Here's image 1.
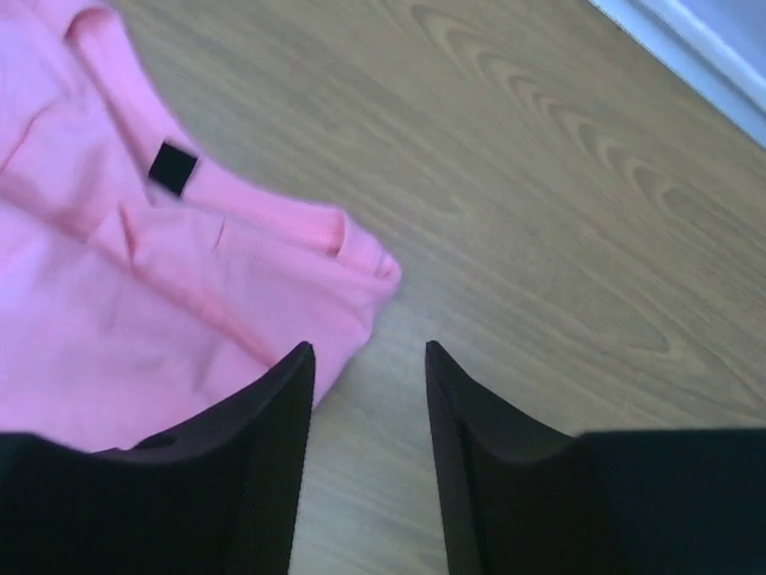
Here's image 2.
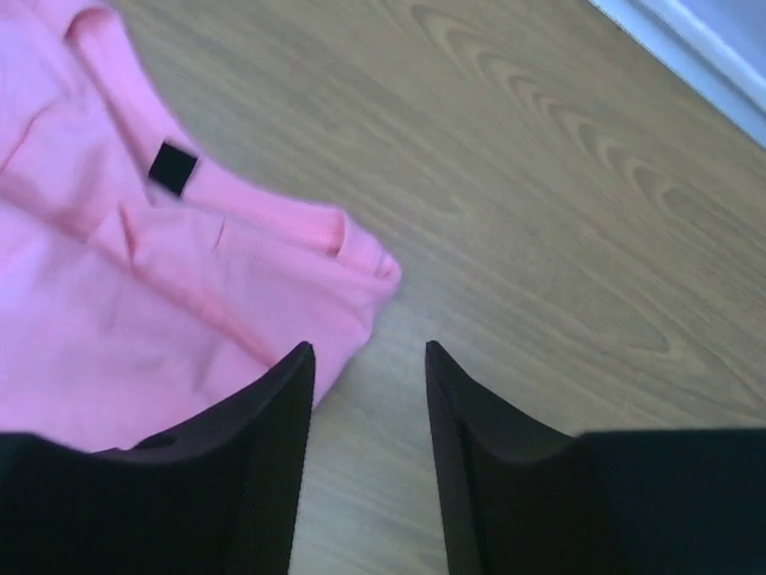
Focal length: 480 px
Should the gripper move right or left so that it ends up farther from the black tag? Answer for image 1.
right

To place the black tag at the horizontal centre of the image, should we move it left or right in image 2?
right

